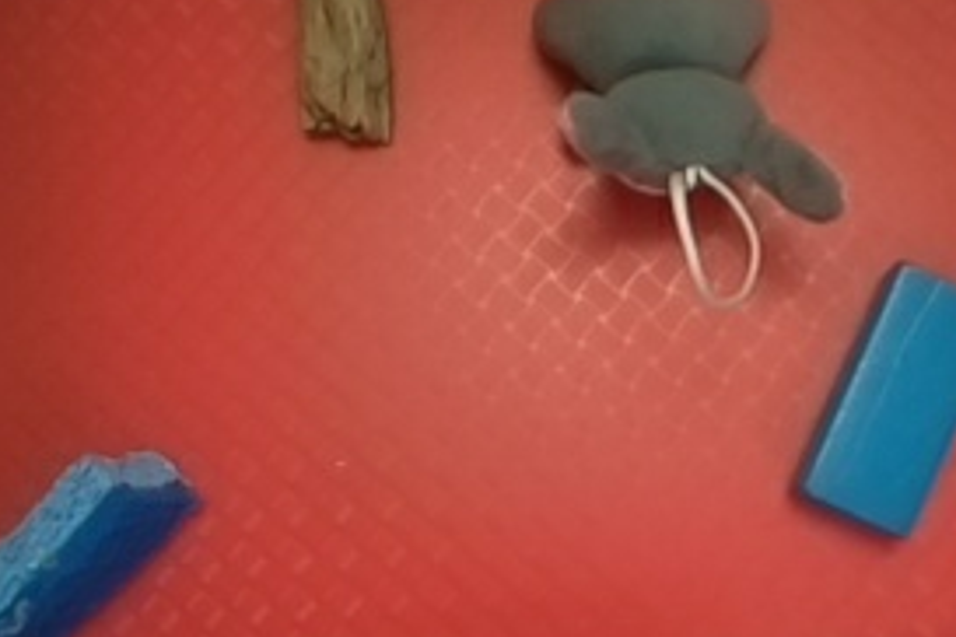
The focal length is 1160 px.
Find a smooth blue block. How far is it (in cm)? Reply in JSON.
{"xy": [898, 400], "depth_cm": 27.0}
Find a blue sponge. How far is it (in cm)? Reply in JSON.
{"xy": [54, 568], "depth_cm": 26.6}
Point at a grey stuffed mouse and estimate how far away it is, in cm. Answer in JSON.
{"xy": [677, 99], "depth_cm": 25.0}
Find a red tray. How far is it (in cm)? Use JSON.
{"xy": [127, 313], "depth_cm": 28.4}
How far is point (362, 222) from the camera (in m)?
0.285
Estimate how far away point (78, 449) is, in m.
0.282
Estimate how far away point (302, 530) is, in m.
0.280
